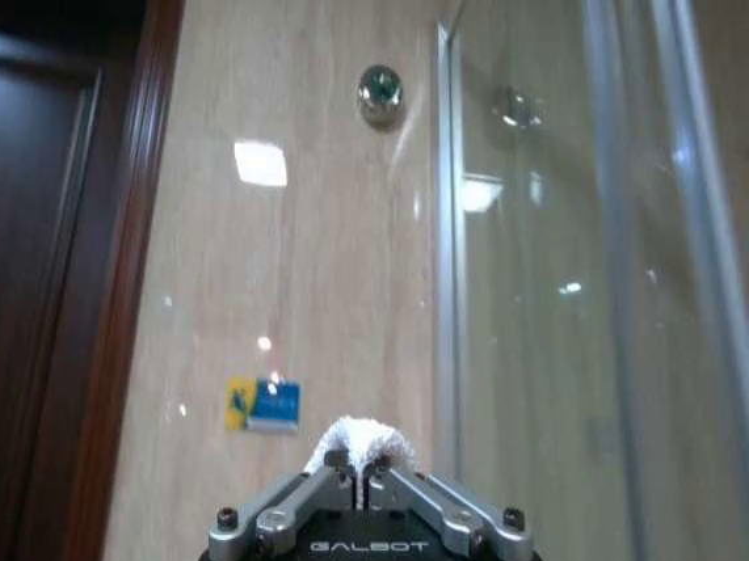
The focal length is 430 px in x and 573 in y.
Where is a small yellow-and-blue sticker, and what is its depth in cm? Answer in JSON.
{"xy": [260, 405], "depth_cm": 67.7}
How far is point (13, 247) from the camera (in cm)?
79.3
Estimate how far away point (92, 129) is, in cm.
85.6
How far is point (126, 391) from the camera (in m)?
0.653
